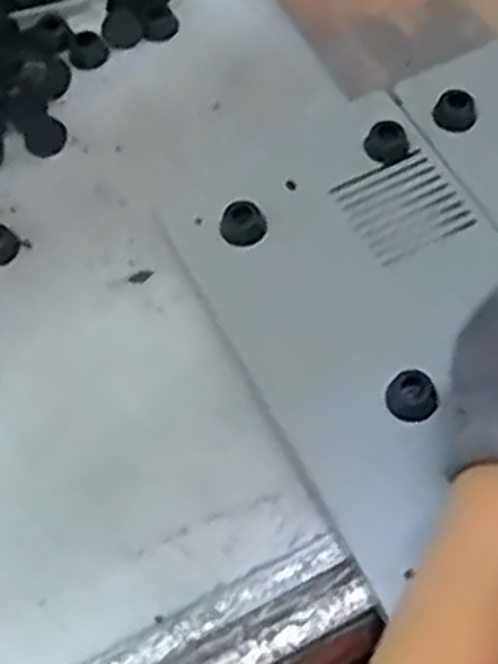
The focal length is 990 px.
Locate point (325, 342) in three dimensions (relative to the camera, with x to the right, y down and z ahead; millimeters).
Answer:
(39, 5, 504)

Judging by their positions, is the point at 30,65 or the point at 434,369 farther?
the point at 30,65

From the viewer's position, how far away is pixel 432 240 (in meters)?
0.521

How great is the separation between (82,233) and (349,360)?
0.169 m

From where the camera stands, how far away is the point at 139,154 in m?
0.574

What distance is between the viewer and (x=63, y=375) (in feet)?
1.705

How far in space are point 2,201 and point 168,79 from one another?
0.410 feet

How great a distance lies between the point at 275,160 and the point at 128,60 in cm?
12.9

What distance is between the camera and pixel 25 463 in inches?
19.64

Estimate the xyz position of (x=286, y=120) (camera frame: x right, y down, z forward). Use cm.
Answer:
(2.2, -12.4, 57.0)

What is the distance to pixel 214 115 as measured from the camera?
22.76 inches

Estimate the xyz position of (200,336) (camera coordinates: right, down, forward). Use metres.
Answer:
(-0.025, 0.002, 0.520)

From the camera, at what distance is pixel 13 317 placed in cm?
53.6

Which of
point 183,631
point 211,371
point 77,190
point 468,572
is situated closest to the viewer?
point 468,572

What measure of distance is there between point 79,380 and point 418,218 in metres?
0.199

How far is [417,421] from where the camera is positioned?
47.6 centimetres

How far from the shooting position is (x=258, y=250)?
527 mm

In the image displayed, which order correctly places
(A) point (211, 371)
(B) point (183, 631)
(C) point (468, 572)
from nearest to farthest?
1. (C) point (468, 572)
2. (B) point (183, 631)
3. (A) point (211, 371)

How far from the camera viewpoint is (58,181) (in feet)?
1.876

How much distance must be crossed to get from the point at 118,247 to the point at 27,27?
0.169 meters

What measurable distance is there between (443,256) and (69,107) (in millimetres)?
247

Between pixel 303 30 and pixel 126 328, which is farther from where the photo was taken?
pixel 303 30

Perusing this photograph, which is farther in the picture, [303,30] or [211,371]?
[303,30]
